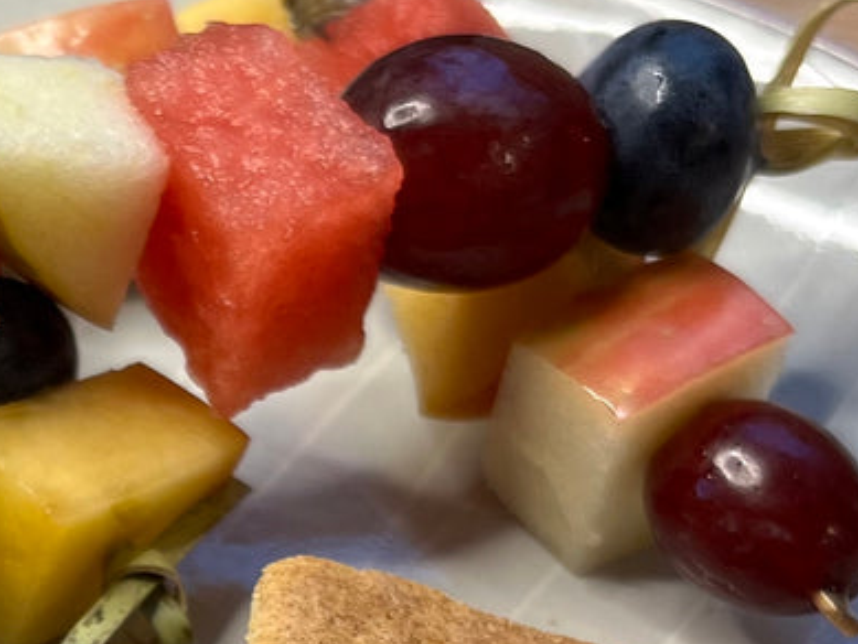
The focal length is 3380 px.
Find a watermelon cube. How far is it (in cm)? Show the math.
Location: (261, 212)
Endpoints: (245, 27), (276, 387)
Size in pixels = sqrt((276 - 245)^2 + (387 - 27)^2) = 361 px
Real size ≈ 3.1 cm
Distance = focal length * real size / size in pixels = 3380 * 3.1 / 361 = 29.0 cm
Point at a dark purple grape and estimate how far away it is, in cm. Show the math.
Location: (481, 157)
Endpoints: (440, 38), (523, 274)
Size in pixels = sqrt((523 - 440)^2 + (274 - 38)^2) = 250 px
Real size ≈ 2.1 cm
Distance = focal length * real size / size in pixels = 3380 * 2.1 / 250 = 28.4 cm
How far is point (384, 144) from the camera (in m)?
0.283
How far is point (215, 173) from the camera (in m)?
0.286
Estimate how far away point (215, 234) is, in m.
0.285
